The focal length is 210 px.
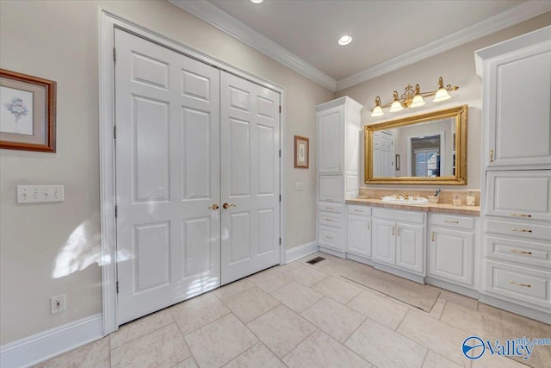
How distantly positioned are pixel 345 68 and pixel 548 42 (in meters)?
2.00

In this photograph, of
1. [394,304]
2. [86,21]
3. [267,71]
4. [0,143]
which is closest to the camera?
[0,143]

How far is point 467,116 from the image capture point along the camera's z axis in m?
2.45

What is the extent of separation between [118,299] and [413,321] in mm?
2429

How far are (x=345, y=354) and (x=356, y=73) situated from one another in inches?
143

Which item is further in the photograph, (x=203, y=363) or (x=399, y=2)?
(x=399, y=2)

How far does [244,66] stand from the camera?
96.3 inches

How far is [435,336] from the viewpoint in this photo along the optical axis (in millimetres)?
1573

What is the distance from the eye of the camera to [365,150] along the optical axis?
3.32m

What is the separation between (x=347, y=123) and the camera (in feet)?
10.1

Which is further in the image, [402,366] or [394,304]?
[394,304]

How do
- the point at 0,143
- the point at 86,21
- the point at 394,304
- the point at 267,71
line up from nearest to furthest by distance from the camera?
1. the point at 0,143
2. the point at 86,21
3. the point at 394,304
4. the point at 267,71

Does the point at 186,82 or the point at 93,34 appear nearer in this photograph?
the point at 93,34

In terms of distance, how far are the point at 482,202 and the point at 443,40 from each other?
198 centimetres

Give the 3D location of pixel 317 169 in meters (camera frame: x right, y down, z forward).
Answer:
(0.69, -0.24, 3.39)

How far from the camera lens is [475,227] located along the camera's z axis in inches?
81.4

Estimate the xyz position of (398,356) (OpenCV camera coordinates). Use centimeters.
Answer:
(83, 116, 140)

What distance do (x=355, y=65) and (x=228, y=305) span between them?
3.57 m

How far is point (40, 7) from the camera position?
1351 mm

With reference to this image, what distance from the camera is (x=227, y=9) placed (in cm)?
209

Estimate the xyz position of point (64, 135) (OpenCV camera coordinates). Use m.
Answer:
(-1.47, -0.33, 1.44)

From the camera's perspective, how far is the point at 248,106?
2479mm

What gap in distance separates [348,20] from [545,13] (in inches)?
72.7
